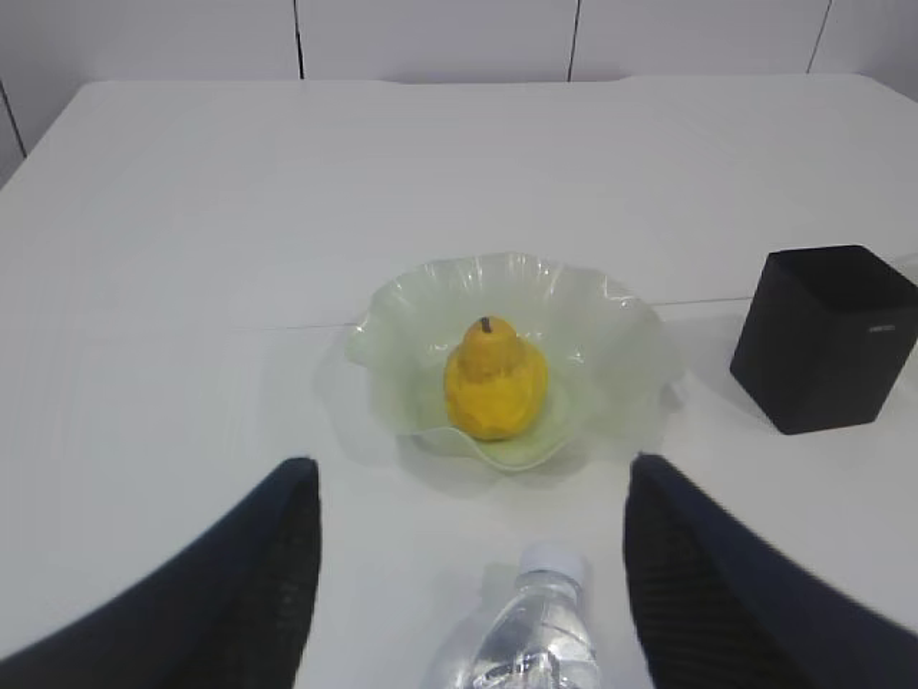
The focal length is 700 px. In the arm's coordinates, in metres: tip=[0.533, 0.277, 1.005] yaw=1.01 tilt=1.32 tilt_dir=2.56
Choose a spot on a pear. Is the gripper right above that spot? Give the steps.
Pear: at (495, 382)
Where the gripper would land: below the picture
Offset right in the picture ≈ 0.033 m
Offset up in the picture ≈ 0.249 m
Picture right, in the arm's axes = (cos(yaw), sin(yaw)) = (cos(1.01), sin(1.01)) = (0.532, 0.847)
Picture up, in the arm's axes = (-sin(yaw), cos(yaw)) = (-0.847, 0.532)
Move = offset right × picture right + offset up × picture up = 0.033 × (0.532, 0.847) + 0.249 × (-0.847, 0.532) = (-0.193, 0.160) m
New position = tip + move = (0.533, 0.277) + (-0.193, 0.160) = (0.340, 0.437) m
Distance to move = √((-0.193)² + 0.160²) = 0.251 m
Lined up (within 0.02 m)? 0.251 ≥ 0.02, so no
